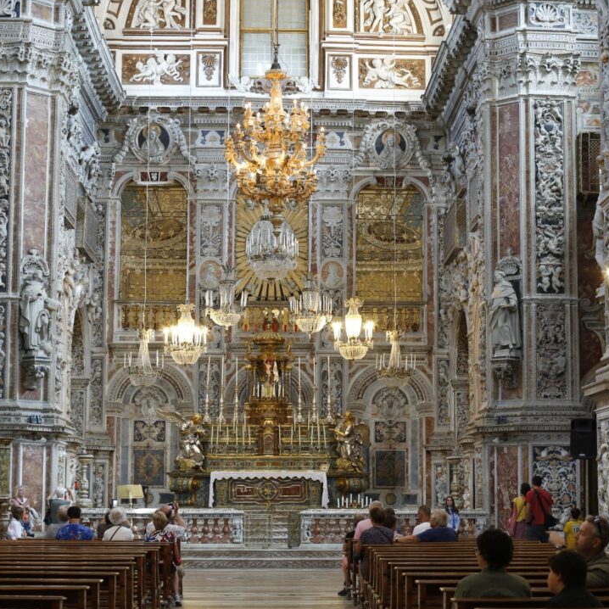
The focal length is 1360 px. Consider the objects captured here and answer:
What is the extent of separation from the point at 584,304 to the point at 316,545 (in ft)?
19.7

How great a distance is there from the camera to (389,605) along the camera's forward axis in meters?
11.9

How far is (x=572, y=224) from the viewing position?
2289 centimetres

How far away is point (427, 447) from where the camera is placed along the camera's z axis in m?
29.5

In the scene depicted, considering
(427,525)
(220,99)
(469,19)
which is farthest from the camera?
(220,99)

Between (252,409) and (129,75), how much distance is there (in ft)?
28.8

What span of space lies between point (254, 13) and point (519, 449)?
13700 mm

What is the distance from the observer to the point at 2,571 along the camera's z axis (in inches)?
379

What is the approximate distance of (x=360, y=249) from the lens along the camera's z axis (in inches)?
1209

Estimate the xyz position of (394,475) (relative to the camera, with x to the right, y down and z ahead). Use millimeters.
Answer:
(1977, 3741, 29788)

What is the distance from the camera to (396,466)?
29879mm

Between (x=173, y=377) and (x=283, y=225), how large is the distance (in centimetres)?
787

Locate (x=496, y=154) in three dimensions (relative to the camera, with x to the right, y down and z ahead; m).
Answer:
(3.32, -2.59, 23.46)

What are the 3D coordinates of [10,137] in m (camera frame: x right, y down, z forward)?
(-4.97, -2.82, 22.98)

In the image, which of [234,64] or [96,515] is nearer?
[96,515]

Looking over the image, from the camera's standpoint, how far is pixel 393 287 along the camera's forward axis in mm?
30497

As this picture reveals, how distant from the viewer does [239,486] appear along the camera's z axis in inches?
1004

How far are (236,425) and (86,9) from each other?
8501 millimetres

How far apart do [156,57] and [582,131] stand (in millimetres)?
11456

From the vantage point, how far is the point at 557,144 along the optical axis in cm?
2319

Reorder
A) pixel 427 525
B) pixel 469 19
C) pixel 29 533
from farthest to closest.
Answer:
pixel 469 19 → pixel 29 533 → pixel 427 525

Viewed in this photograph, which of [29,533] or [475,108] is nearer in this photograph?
[29,533]

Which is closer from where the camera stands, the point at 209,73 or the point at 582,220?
the point at 582,220
